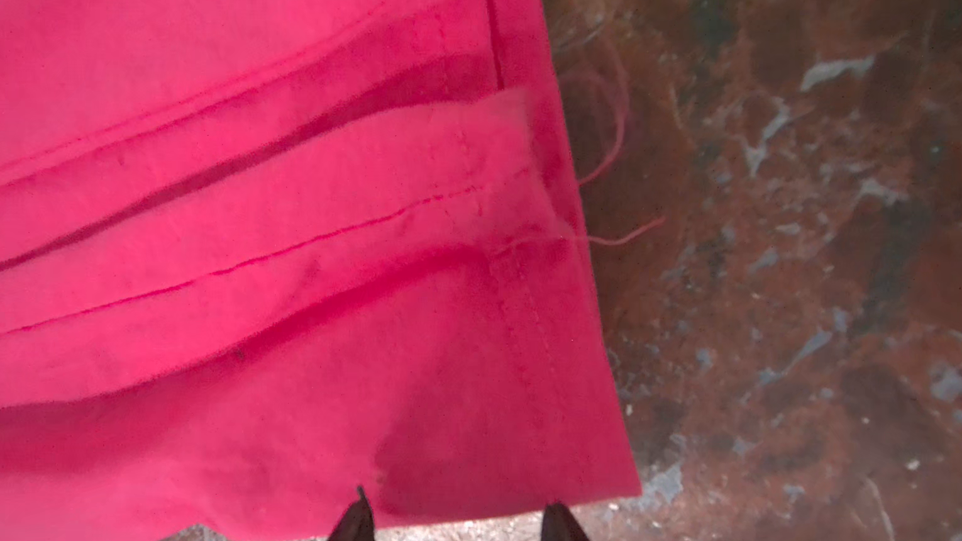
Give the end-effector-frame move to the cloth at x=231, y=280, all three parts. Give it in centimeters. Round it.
left by 5, up by 4, forward by 3
